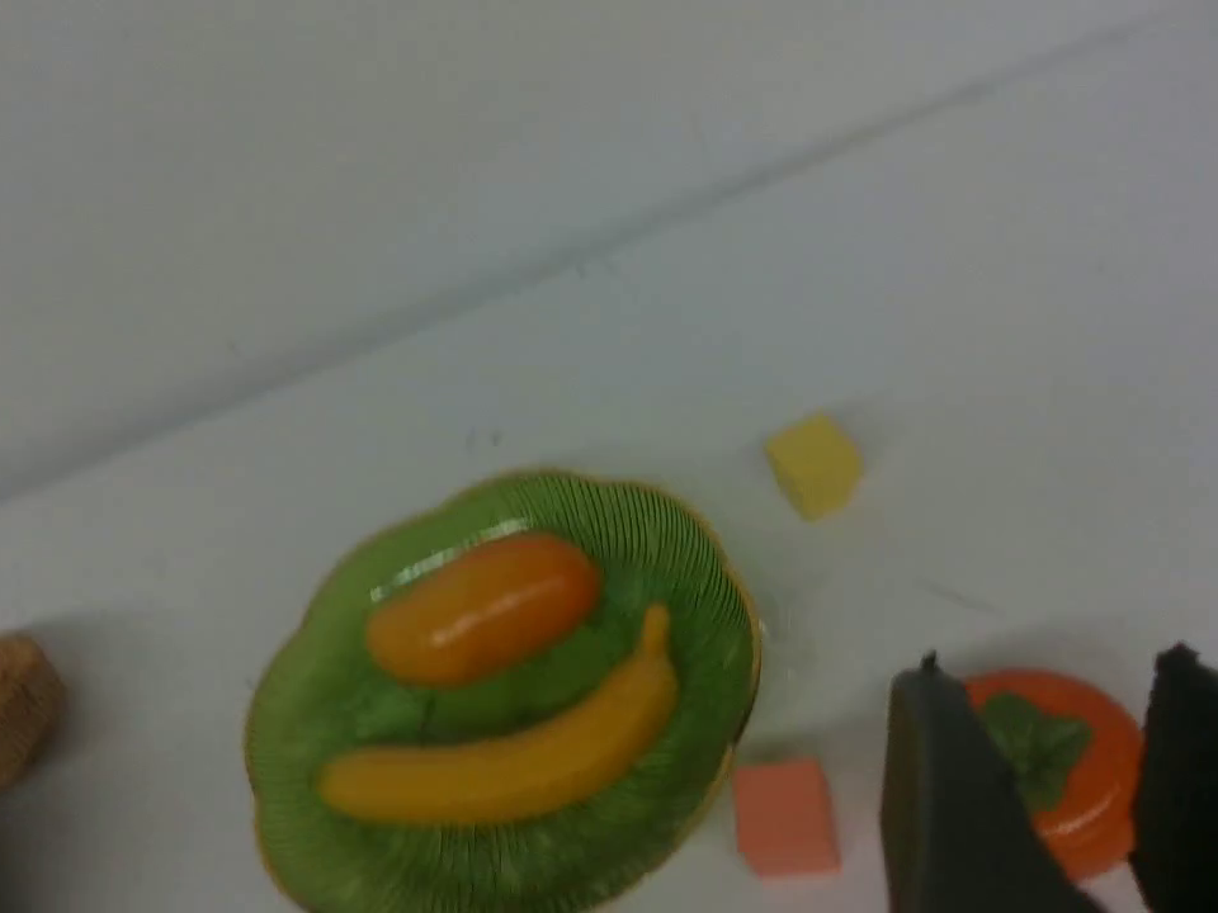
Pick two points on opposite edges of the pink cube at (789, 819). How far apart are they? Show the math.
Physical span ≈ 3.6 cm
Opposite edges: (738, 827), (832, 813)
Span in pixels = √((832 - 738)² + (827 - 813)²) = 95 px
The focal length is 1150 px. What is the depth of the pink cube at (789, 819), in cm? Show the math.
Distance = focal length × physical span / span in pixels = 1150 × 3.6 / 95 = 43.6 cm
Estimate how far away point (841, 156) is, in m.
0.724
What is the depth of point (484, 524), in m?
0.593
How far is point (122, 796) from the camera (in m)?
0.605
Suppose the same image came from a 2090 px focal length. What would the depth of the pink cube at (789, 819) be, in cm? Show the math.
Distance = focal length × physical span / span in pixels = 2090 × 3.6 / 95 = 79.2 cm
